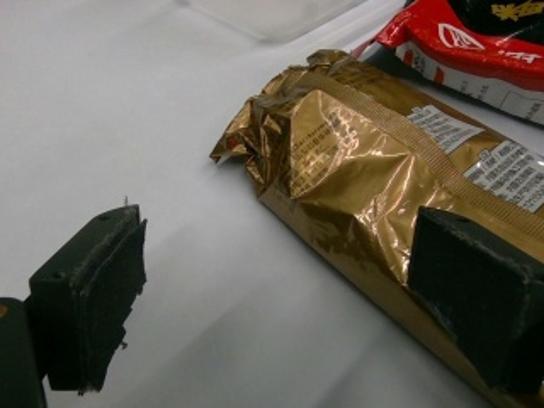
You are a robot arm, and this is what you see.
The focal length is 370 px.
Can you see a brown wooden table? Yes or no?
No.
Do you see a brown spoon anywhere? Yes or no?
No.
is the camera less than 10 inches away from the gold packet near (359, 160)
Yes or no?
Yes.
